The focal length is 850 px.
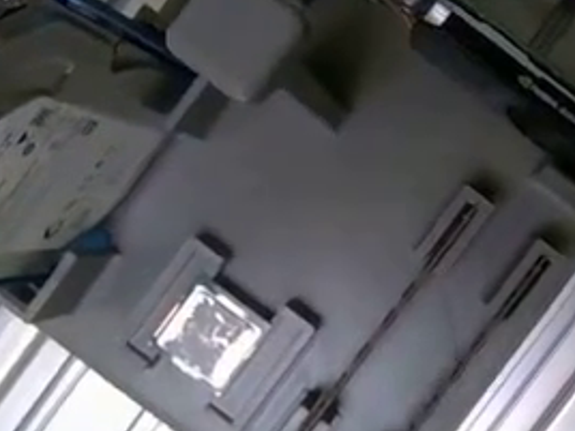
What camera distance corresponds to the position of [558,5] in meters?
0.349

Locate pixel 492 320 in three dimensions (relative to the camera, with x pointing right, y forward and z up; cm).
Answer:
(8.5, 34.6, -4.4)

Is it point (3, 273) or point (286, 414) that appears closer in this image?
point (3, 273)

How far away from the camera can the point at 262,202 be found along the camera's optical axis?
1.194 feet

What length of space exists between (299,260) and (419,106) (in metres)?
0.082

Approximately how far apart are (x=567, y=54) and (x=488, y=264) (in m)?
0.096

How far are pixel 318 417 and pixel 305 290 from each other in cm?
5.3

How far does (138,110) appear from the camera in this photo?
1.069 ft

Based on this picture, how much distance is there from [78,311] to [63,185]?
0.082 m

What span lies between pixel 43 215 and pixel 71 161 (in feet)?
0.079

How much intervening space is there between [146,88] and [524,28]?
157mm

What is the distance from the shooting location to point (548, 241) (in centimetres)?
34.2

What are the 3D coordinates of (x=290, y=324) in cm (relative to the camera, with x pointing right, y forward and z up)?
(0.2, 35.4, -4.5)

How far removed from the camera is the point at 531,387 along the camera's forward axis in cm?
35.1

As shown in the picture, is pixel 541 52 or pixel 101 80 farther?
pixel 541 52

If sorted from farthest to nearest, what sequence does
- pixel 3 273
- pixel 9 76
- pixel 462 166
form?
pixel 462 166 > pixel 3 273 > pixel 9 76

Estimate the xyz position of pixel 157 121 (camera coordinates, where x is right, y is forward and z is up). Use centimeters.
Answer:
(-5.0, 34.7, 3.7)

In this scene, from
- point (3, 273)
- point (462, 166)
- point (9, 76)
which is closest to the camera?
point (9, 76)

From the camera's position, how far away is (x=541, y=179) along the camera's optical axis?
1.121 ft

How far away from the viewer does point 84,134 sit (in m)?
0.304

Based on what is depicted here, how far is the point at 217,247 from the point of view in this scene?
36.7 centimetres

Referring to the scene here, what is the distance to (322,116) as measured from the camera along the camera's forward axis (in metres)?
0.323
